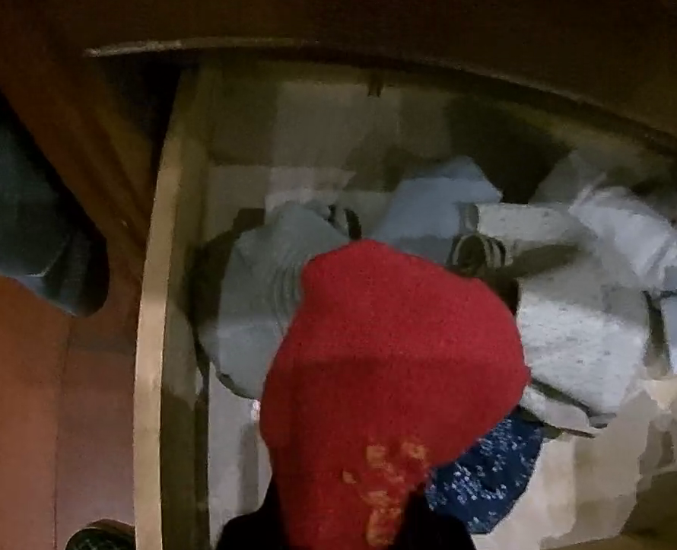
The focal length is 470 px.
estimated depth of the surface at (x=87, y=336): 464 millimeters
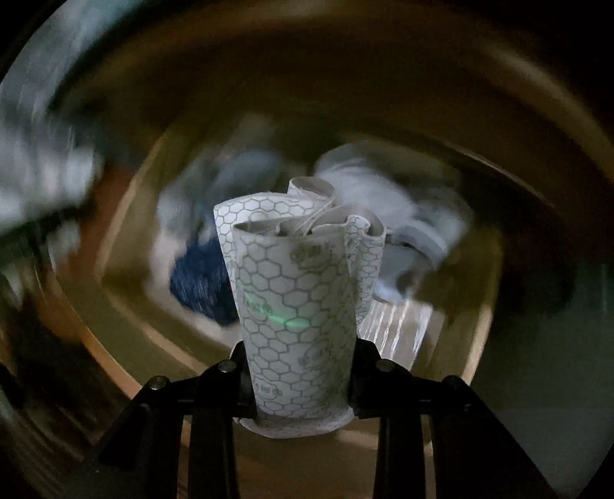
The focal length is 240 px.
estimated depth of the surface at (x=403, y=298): 216 millimeters
